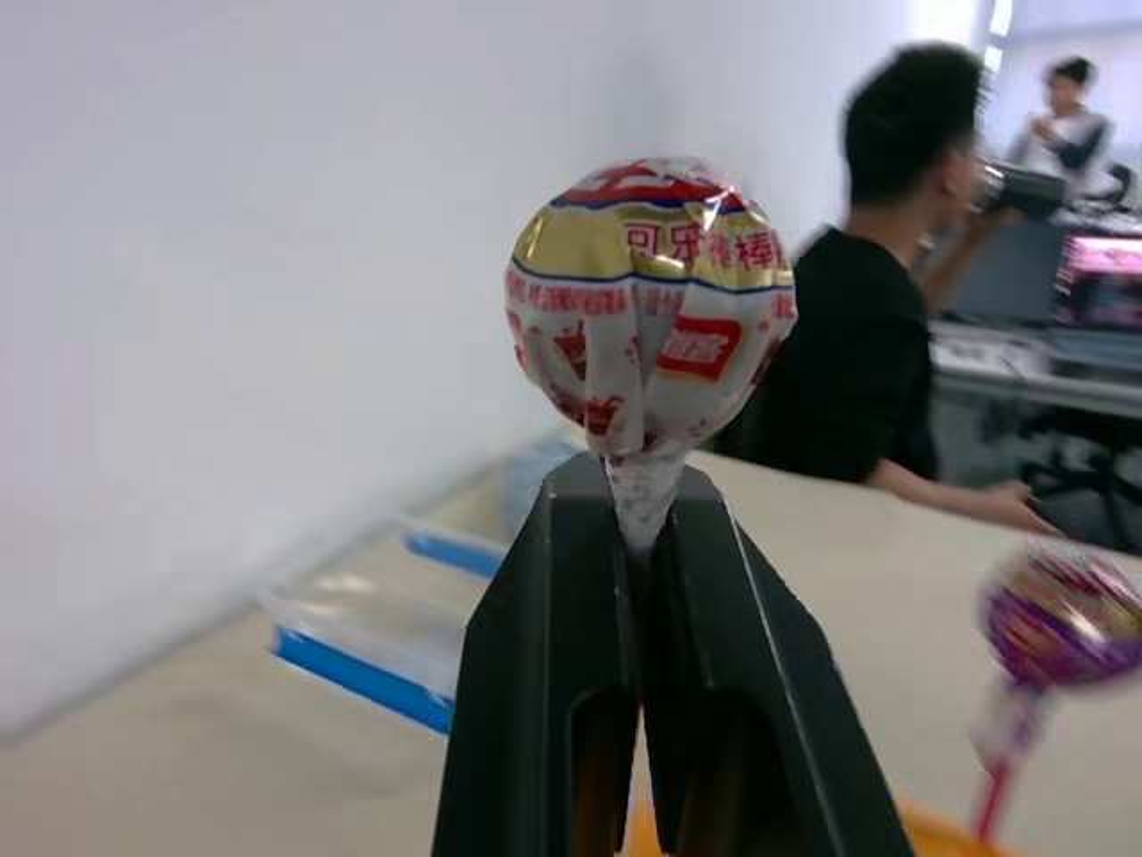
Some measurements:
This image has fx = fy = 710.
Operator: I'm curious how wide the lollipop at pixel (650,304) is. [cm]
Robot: 2.8
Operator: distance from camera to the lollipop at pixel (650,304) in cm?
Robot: 6.7
